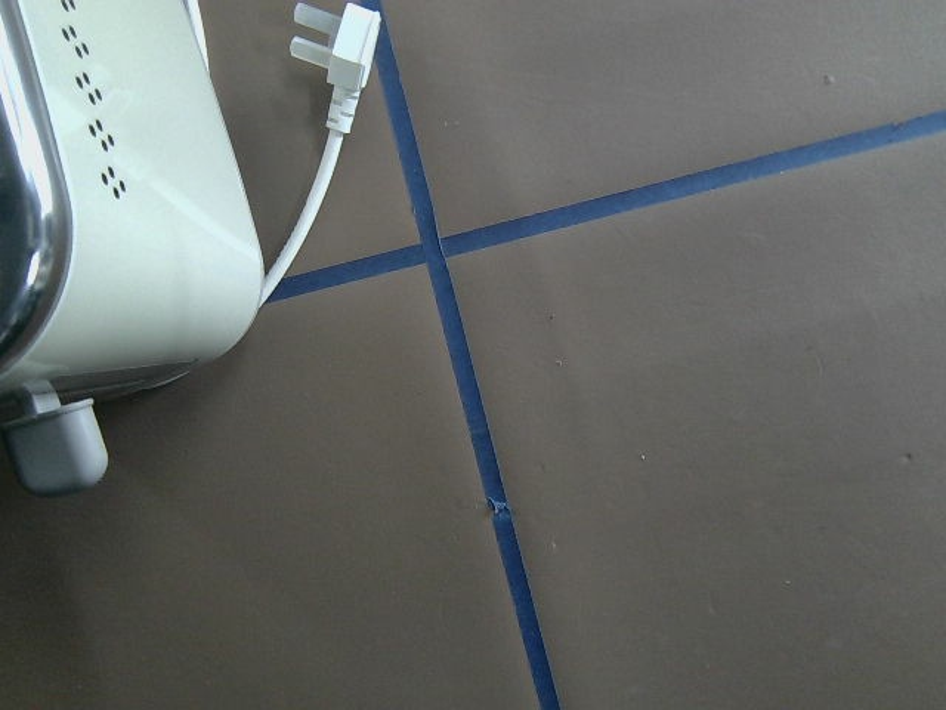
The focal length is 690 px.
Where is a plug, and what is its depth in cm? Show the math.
Pixel: (346, 55)
Endpoints: (294, 56), (369, 73)
Size in the image = sqrt((369 - 294)^2 + (73 - 56)^2) = 77 px
True size: about 3.5 cm
Depth = focal length * true size / size in the image = 690 * 3.5 / 77 = 31.4 cm
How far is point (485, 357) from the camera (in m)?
0.341
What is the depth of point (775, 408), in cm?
34.1
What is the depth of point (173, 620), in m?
0.352
